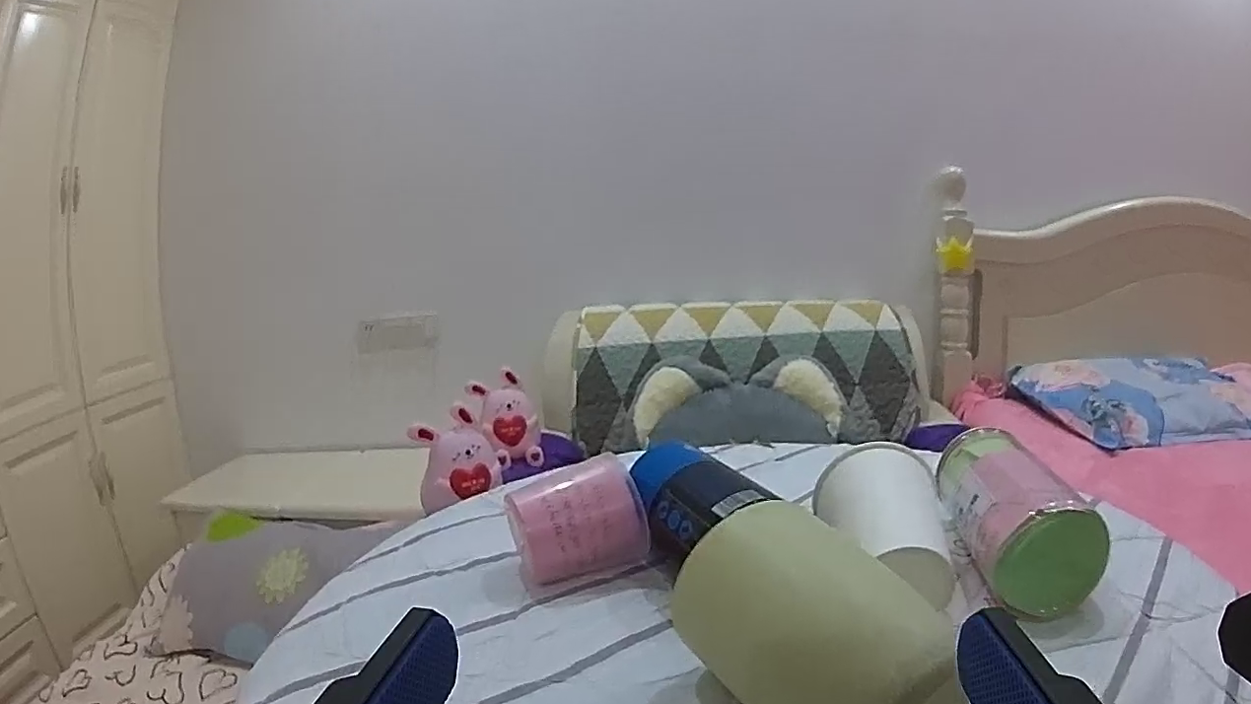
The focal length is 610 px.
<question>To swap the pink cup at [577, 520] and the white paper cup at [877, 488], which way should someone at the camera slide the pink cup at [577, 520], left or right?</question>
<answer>right</answer>
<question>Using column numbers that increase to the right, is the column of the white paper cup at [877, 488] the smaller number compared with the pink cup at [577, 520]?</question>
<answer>no</answer>
